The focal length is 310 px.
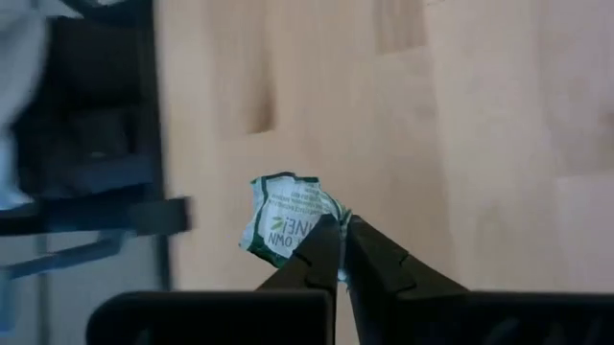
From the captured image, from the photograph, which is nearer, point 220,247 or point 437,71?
point 437,71

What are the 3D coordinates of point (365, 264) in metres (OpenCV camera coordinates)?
(0.014, 0.022, 0.076)

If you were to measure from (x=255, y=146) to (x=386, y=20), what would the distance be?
107 mm

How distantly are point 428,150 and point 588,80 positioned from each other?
0.242ft

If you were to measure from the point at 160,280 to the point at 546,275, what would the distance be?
9.36 inches

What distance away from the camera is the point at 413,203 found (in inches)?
6.53

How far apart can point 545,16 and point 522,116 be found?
0.155 feet

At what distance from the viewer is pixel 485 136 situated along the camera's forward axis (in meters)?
0.154

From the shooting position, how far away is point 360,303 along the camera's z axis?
0.268 ft

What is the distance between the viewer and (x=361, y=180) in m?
0.176

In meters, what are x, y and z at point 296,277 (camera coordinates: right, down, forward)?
(-0.002, 0.021, 0.064)

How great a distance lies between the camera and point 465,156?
157 millimetres

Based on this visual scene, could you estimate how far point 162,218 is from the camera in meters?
0.222

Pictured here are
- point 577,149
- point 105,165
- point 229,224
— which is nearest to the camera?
point 577,149

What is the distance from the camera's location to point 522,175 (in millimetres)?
148

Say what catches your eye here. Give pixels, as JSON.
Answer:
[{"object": "crumpled packet", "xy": [284, 218]}]

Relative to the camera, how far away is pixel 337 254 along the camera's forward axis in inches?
2.99

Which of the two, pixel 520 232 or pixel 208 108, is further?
pixel 208 108
